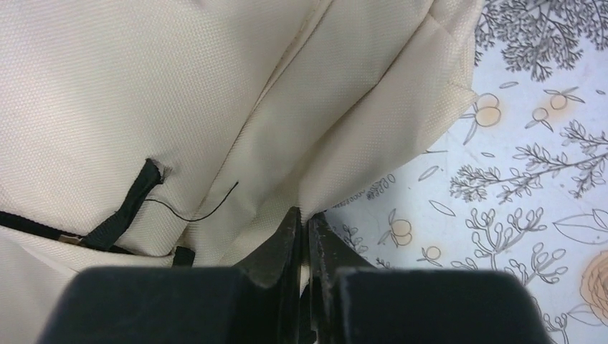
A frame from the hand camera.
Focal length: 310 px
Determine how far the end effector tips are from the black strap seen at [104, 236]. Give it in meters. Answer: 0.095
